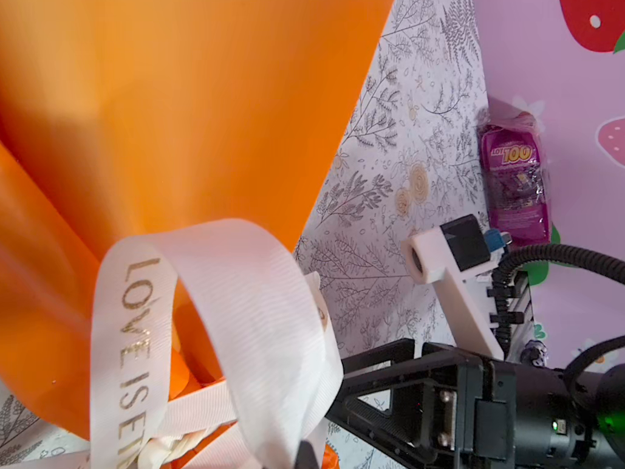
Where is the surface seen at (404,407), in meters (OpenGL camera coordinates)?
(0.052, -0.092, -0.236)

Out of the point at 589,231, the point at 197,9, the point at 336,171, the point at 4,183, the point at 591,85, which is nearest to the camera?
the point at 4,183

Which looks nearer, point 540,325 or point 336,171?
point 336,171

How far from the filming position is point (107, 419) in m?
0.116

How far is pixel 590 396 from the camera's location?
9.67 inches

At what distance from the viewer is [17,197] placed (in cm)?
8.7

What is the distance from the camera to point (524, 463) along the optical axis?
0.240m

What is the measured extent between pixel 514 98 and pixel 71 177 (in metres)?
0.660

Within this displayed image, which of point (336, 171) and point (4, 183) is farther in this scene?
point (336, 171)

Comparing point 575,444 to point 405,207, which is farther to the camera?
point 405,207

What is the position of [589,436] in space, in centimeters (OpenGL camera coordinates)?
(15.4, -10.5, -23.7)

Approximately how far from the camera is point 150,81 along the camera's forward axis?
0.117 meters

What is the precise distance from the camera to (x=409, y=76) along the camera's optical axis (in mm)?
417

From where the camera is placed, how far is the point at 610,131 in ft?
1.876

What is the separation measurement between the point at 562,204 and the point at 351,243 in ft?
1.516

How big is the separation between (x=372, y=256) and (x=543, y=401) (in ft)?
0.523

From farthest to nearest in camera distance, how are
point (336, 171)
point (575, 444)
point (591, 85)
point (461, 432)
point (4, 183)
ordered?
point (591, 85) > point (336, 171) > point (575, 444) > point (461, 432) > point (4, 183)

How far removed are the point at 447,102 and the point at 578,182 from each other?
27.3 centimetres

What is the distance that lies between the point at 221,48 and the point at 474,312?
0.679 ft

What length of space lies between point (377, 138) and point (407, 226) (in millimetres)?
89

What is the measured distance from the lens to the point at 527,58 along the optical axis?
23.68 inches

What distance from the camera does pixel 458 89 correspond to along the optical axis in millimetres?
510

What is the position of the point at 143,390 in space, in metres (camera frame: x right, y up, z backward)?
(-0.050, -0.043, -0.117)
